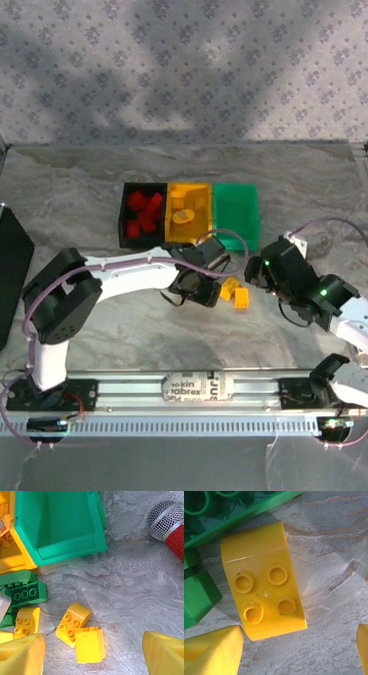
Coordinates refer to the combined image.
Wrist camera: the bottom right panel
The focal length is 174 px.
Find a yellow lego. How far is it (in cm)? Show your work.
Pixel: (264, 580)
Edge pixels: (249, 530), (275, 635)
Size in the image = sqrt((275 - 249)**2 + (635 - 530)**2) = 108 px
Actual size ~ 5.6 cm
Distance from the camera = focal length * actual size / size in the image = 174 * 5.6 / 108 = 9.0 cm
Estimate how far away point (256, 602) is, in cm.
8.4
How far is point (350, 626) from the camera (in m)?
0.112
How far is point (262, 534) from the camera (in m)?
0.082
